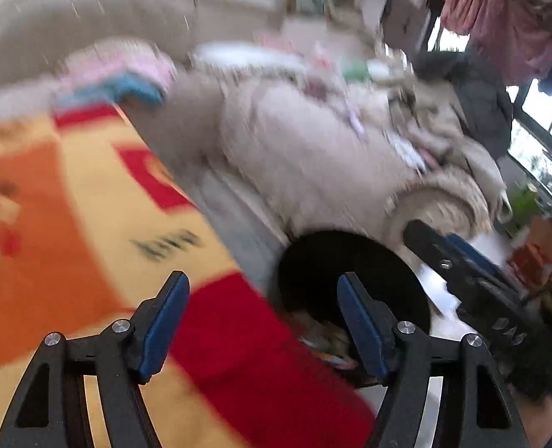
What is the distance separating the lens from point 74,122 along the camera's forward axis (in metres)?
0.323

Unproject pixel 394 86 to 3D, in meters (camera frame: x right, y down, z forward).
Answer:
(0.626, -0.705, 1.092)

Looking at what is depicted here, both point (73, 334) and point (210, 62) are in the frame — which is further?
point (210, 62)

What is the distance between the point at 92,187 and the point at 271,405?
278 millimetres

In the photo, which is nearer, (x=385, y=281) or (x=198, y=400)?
(x=198, y=400)

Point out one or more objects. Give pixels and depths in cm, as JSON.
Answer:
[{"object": "beige sofa", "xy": [328, 141], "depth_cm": 78.9}, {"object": "black round trash bin", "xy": [328, 261], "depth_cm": 34.4}]

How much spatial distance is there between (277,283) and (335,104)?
941mm

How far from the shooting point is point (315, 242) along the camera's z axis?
0.322m

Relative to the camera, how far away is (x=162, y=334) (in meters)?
0.079

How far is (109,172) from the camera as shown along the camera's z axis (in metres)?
0.260

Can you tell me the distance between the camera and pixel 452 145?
0.740 meters

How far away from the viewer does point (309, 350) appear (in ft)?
0.621

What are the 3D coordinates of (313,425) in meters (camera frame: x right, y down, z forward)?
(0.028, 0.143, 0.137)

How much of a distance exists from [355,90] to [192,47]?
42.68 inches

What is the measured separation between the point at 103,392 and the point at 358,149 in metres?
0.829

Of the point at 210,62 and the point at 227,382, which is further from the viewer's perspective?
the point at 210,62

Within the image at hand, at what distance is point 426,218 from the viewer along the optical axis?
590 millimetres

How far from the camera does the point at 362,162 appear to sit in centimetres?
73.3
